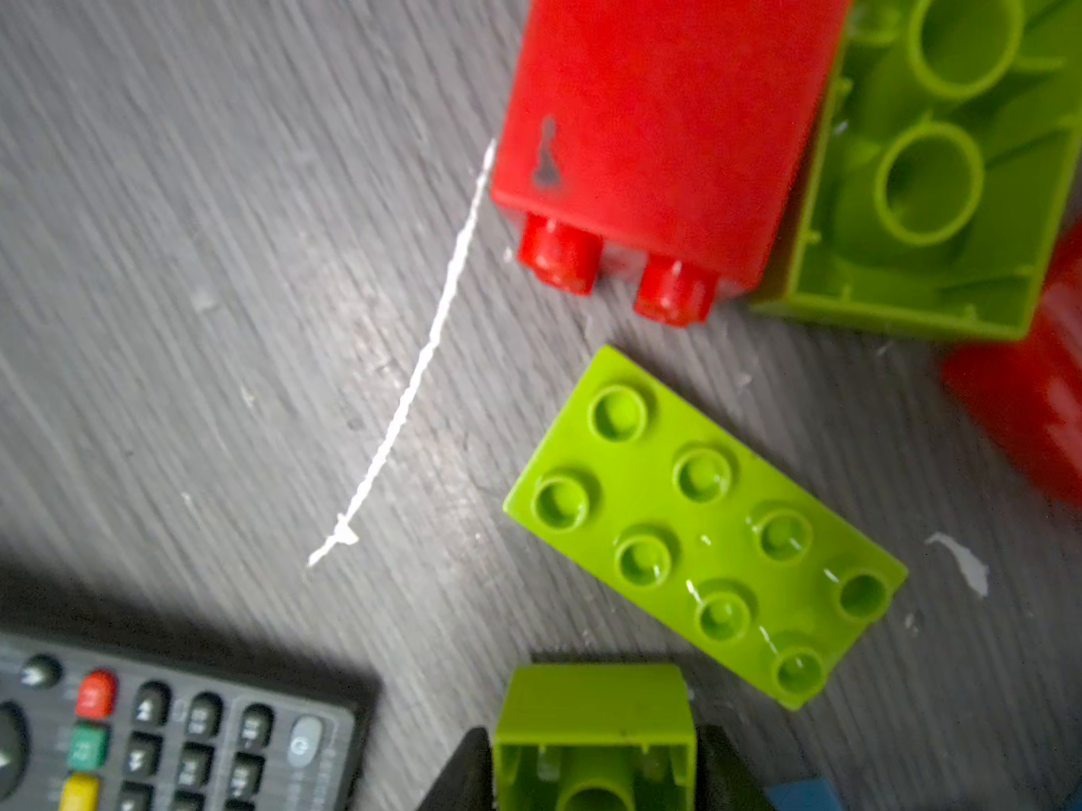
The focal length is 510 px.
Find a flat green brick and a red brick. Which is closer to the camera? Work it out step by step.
Flat green brick: at (705, 525), depth ≈ 8.4 cm
Red brick: at (658, 134), depth ≈ 5.4 cm
Comparison: 5.4 < 8.4
Closer: red brick
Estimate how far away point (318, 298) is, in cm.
8.9
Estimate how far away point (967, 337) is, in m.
0.070
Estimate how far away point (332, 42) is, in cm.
8.1
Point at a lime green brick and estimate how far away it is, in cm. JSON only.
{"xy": [593, 789], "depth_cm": 8.9}
